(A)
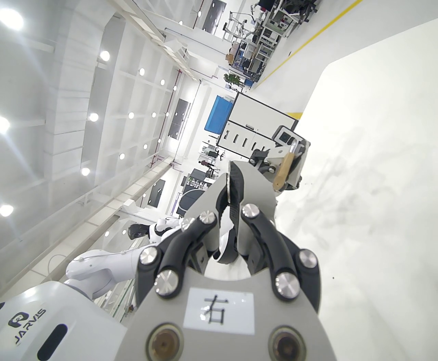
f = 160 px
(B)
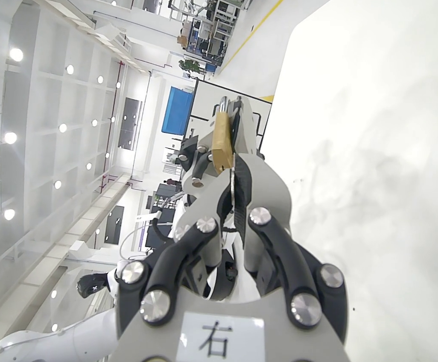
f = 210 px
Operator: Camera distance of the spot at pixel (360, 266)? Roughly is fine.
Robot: 0.2 m
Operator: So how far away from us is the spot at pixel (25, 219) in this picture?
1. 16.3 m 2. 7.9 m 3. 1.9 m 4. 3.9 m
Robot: 4. 3.9 m
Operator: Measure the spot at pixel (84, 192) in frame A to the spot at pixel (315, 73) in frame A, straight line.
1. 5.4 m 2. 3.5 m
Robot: 1. 5.4 m
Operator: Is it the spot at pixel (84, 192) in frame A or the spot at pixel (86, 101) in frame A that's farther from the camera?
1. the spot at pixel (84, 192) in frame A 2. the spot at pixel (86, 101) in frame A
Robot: 1. the spot at pixel (84, 192) in frame A
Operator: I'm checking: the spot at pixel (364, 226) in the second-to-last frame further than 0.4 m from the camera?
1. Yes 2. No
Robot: 2. No
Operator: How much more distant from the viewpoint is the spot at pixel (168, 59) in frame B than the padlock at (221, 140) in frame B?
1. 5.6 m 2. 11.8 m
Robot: 1. 5.6 m
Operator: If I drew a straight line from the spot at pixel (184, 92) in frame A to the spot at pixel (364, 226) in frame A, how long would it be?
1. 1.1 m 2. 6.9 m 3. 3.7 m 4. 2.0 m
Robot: 2. 6.9 m
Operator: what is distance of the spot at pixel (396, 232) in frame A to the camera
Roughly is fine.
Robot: 0.2 m
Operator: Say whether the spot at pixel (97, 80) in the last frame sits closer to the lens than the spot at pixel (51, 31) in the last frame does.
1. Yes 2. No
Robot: 2. No
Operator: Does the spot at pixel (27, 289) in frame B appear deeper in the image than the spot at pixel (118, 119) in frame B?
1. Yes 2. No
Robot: 2. No
